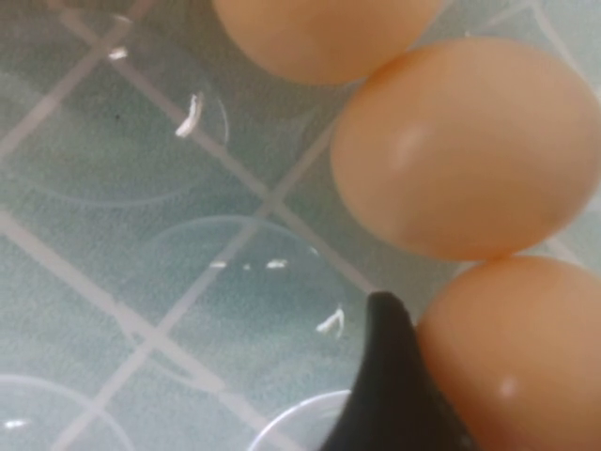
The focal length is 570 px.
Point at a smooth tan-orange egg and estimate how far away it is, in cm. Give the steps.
Position in the image: (466, 147)
Opposite edges: (466, 39), (466, 259)
Size in the image = 259 - 39 = 220 px
Physical size ~ 4.2 cm
Distance = focal length * physical size / size in the image = 570 * 4.2 / 220 = 10.9 cm
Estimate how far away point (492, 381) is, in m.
0.097
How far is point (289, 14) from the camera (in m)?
0.095
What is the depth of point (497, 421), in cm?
9.5
